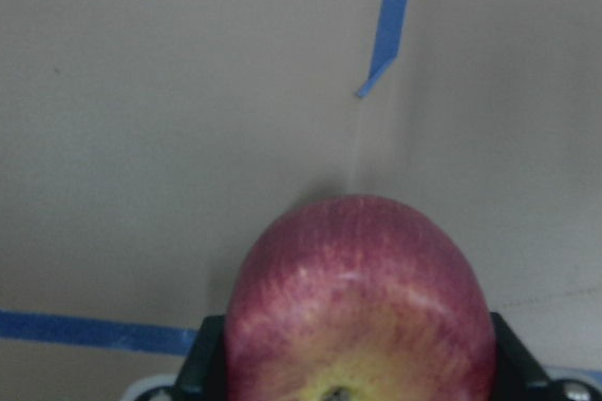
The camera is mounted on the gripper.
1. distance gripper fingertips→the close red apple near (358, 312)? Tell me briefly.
The close red apple near (358, 312) is located 3.7 cm from the end effector's fingertips.
